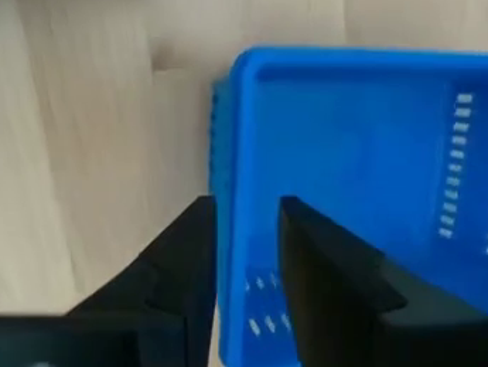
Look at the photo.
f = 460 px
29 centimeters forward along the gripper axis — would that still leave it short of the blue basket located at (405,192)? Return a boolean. False
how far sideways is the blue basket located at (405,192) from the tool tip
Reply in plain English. For the blue basket located at (405,192): 9.7 centimeters to the right.
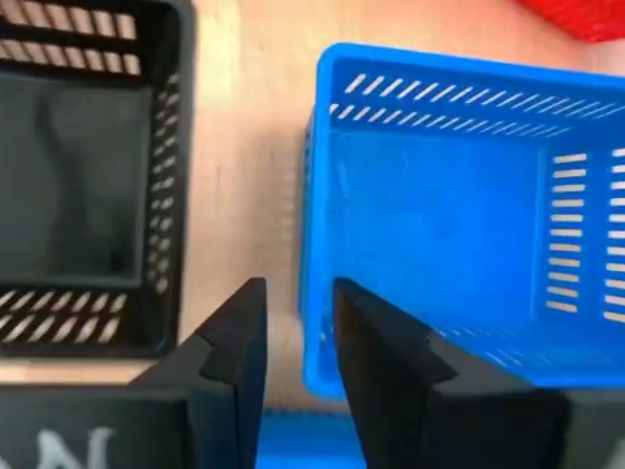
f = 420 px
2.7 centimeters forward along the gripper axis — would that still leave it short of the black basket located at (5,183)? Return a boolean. True
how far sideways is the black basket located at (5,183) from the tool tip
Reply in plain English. For the black basket located at (5,183): 10.6 centimeters to the left.
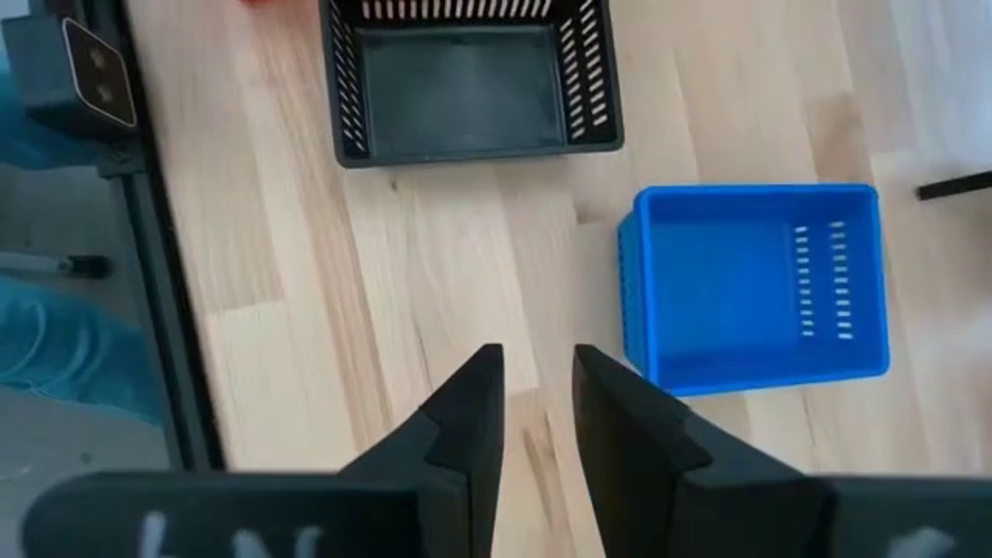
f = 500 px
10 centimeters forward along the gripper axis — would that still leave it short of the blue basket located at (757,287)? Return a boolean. True
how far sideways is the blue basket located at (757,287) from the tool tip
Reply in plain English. For the blue basket located at (757,287): 17.4 centimeters to the right.
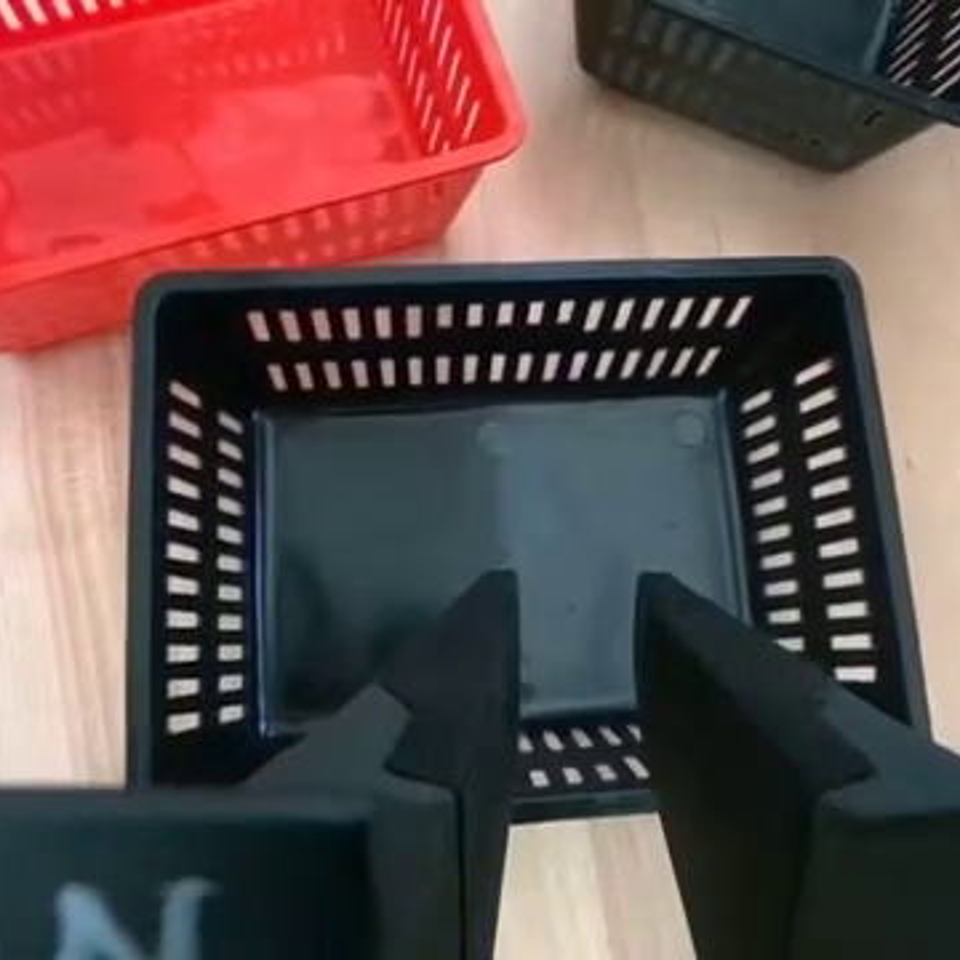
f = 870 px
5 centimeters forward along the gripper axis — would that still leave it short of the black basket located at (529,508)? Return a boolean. True
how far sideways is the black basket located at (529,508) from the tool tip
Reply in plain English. For the black basket located at (529,508): 0.3 centimeters to the left.
